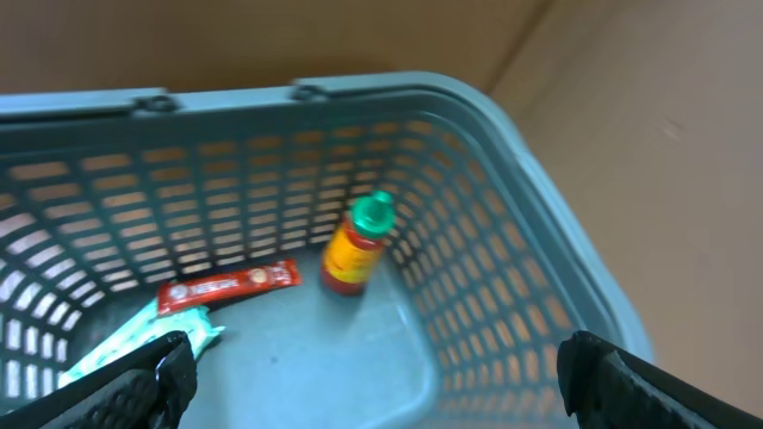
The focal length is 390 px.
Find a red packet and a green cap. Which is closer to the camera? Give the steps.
Red packet: pixel (247, 281), depth ≈ 43.0 cm
Green cap: pixel (372, 212), depth ≈ 35.3 cm
Compare the depths: 35.3 < 43.0
Closer: green cap
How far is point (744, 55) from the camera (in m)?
0.390
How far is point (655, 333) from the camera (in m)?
0.537
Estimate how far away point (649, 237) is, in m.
0.518
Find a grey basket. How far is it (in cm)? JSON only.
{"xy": [175, 185], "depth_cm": 30.6}
